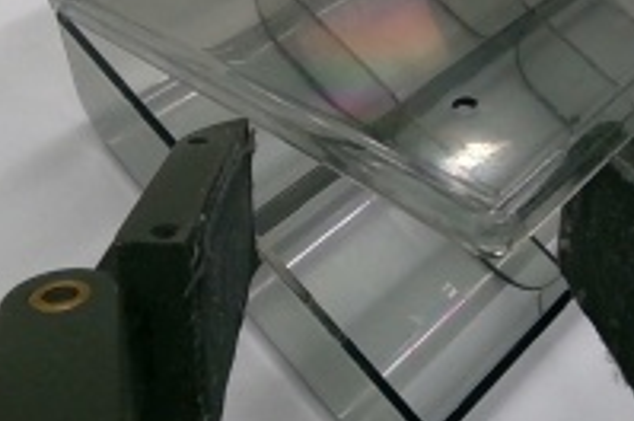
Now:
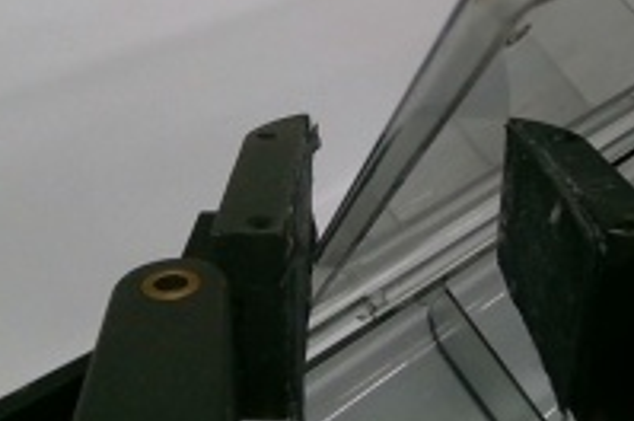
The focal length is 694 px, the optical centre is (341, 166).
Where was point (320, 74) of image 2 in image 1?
out of view
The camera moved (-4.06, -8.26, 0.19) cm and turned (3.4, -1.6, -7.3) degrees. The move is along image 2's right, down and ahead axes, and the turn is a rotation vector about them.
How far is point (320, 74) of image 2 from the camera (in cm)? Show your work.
Same point in image 1: out of view, so can't triangulate
Estimated depth: about 25.9 cm
